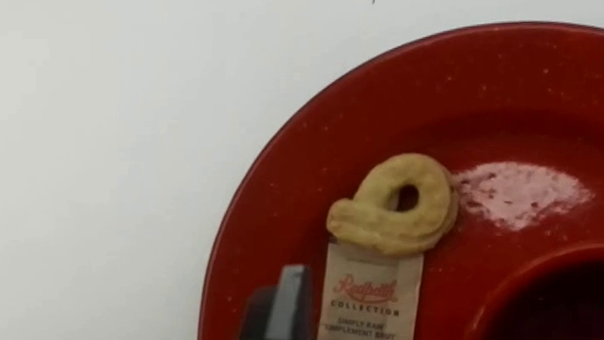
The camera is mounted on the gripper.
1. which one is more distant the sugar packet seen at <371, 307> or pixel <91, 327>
pixel <91, 327>
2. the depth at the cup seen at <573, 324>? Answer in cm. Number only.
24
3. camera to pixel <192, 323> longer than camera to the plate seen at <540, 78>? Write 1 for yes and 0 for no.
1
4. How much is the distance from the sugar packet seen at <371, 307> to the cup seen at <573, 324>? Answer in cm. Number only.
8
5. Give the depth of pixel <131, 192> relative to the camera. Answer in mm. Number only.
312
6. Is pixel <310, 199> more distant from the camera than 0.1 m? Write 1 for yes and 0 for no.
1
